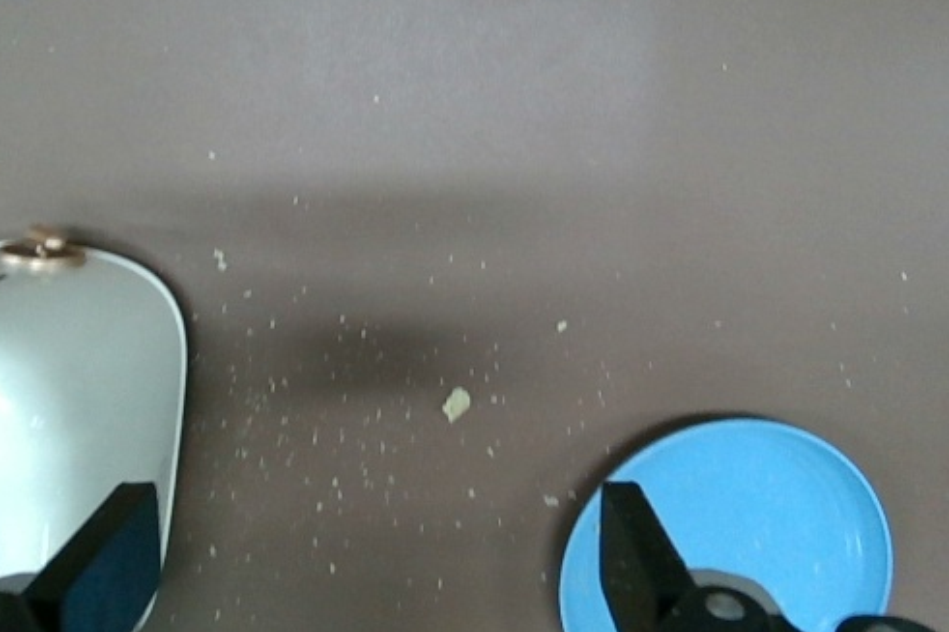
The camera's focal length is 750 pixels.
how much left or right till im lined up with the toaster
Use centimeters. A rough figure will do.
Left: 14 centimetres.
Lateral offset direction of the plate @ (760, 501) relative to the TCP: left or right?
Right.
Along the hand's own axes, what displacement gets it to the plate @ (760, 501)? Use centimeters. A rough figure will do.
Right: 21 centimetres, then down: 13 centimetres, then forward: 27 centimetres.
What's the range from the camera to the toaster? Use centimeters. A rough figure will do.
26 centimetres.
